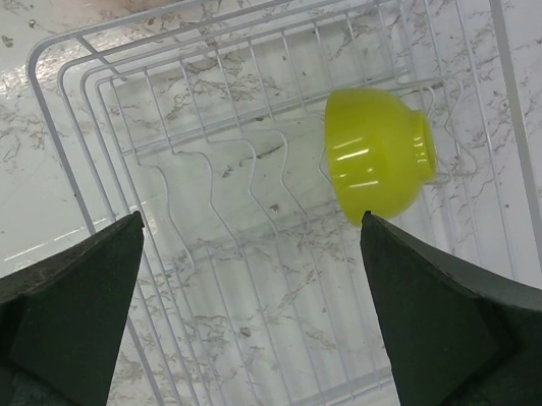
Would the lime green bowl located at (x=378, y=139) go between two walls 6 inches apart? Answer: yep
What's the spatial distance between the dish rack located at (x=181, y=108) and the lime green bowl located at (x=378, y=139)? Measure in inches. Answer: Roughly 6.9 inches.
